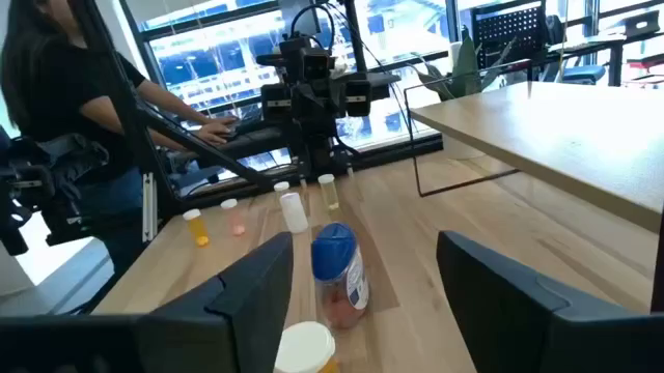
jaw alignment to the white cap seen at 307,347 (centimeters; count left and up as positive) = (3, -13)
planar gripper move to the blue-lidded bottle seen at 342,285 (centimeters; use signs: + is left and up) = (1, -14)
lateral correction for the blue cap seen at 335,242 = left
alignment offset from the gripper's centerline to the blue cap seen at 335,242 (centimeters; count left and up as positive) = (1, -10)
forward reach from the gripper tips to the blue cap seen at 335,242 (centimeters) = 18
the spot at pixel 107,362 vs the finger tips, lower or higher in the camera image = lower
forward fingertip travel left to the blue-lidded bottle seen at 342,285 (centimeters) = 16
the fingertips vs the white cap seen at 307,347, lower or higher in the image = higher
